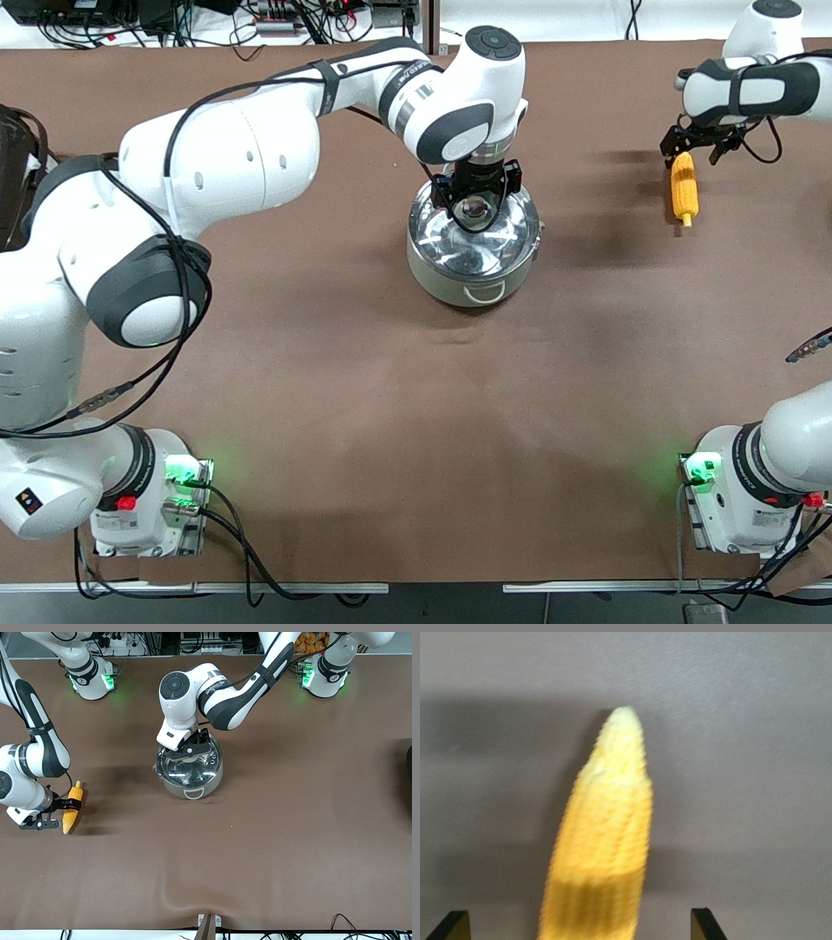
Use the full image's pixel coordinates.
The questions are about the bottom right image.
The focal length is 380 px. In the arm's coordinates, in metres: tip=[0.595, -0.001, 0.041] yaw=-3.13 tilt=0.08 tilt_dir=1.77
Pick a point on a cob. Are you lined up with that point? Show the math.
Cob: at (598, 855)
Going straight down, the gripper lands at: (581, 914)
Error right in the picture ≈ 0.008 m
Error up in the picture ≈ 0.027 m
Picture right, in the arm's axes = (cos(yaw), sin(yaw)) = (cos(-3.13), sin(-3.13)) = (-1.000, -0.012)
Picture up, in the arm's axes = (-sin(yaw), cos(yaw)) = (0.012, -1.000)
Move = error right × picture right + error up × picture up = 0.008 × (-1.000, -0.012) + 0.027 × (0.012, -1.000) = (-0.008, -0.027) m
New position = tip + move = (0.595, -0.001) + (-0.008, -0.027) = (0.587, -0.028) m
Distance to move = √((-0.008)² + (-0.027)²) = 0.028 m
Lined up (within 0.02 m)? 0.028 ≥ 0.02, so no
